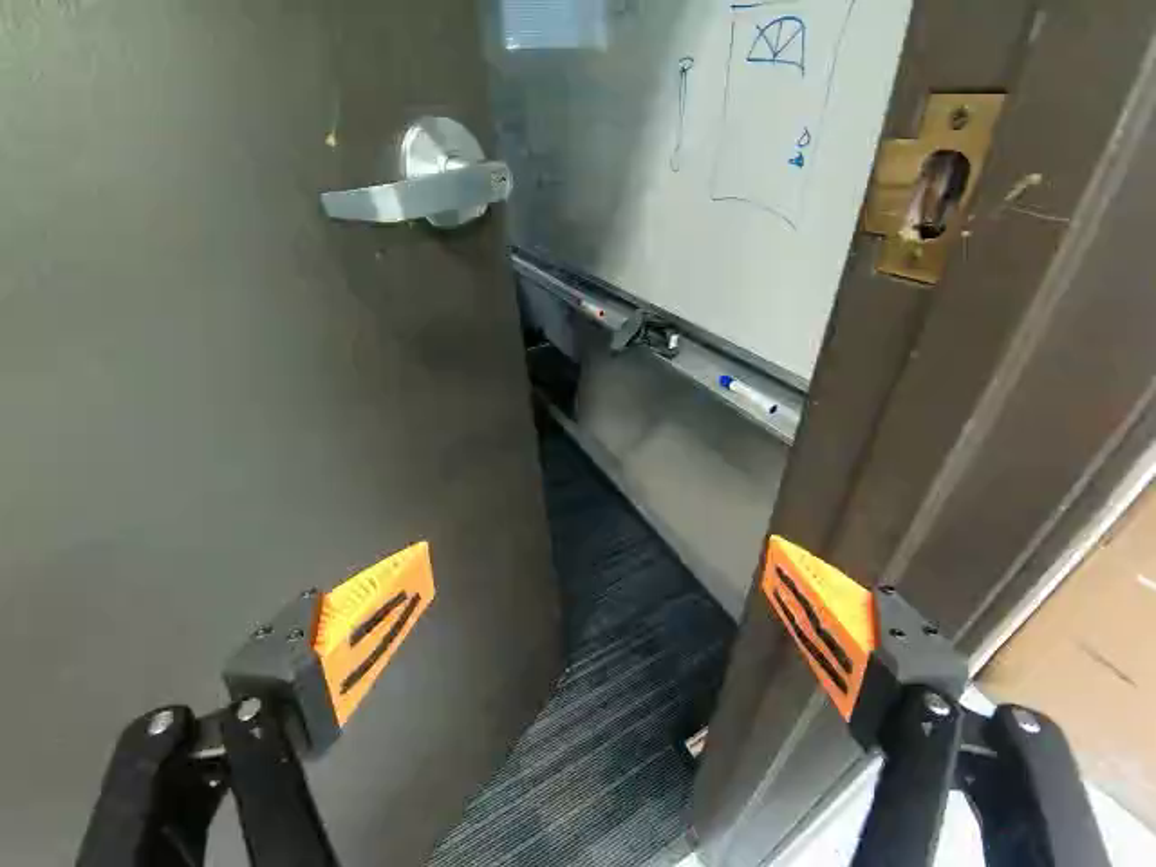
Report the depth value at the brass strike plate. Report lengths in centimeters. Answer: 18.0 cm
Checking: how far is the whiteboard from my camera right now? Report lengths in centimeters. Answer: 55.8 cm
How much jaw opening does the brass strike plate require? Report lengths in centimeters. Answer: 4.4 cm
